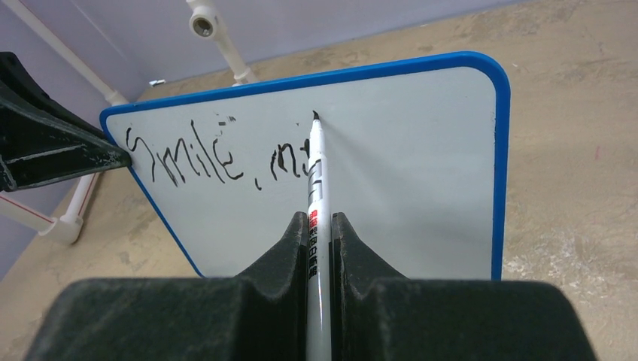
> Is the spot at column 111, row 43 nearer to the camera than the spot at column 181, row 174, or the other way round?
The spot at column 181, row 174
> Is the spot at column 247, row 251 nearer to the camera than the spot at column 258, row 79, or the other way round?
The spot at column 247, row 251
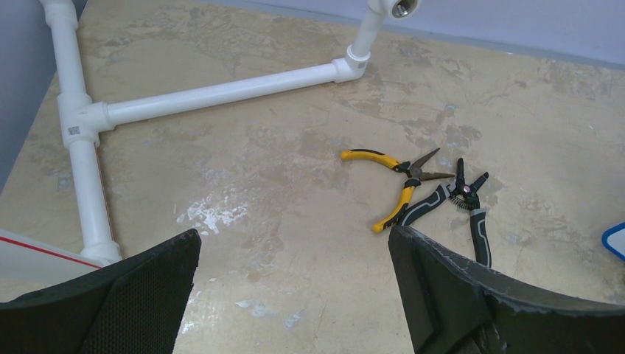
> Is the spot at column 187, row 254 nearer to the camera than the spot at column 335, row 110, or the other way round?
The spot at column 187, row 254
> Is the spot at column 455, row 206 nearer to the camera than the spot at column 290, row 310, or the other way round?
The spot at column 290, row 310
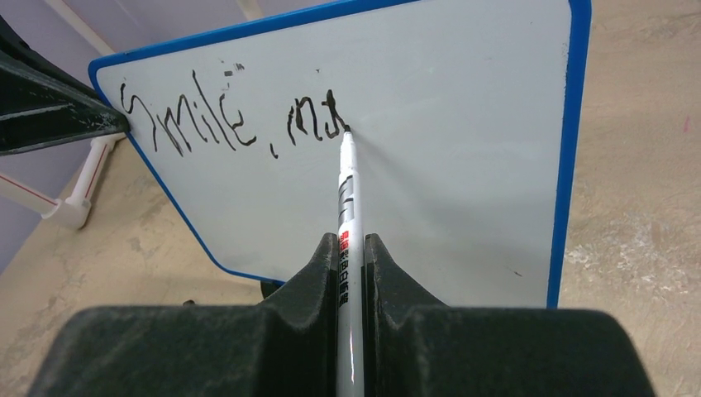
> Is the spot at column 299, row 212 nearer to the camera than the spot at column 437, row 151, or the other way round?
The spot at column 437, row 151
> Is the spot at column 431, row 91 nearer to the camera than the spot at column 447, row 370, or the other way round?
The spot at column 447, row 370
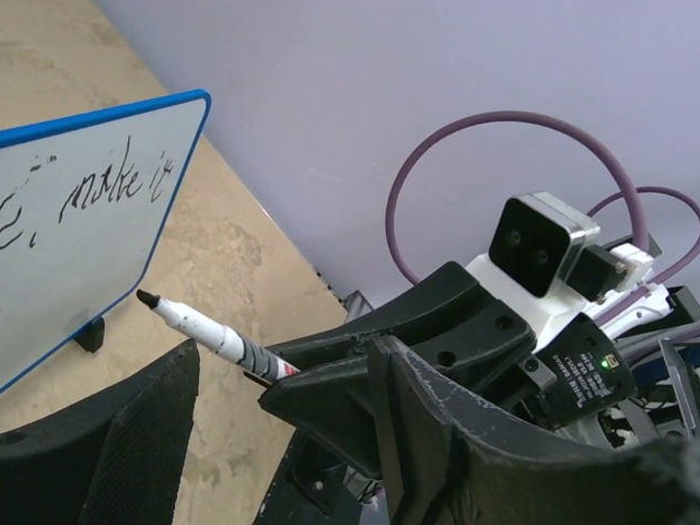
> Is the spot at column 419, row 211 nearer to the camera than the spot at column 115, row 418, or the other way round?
The spot at column 115, row 418
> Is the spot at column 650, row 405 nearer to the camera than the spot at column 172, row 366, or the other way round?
The spot at column 172, row 366
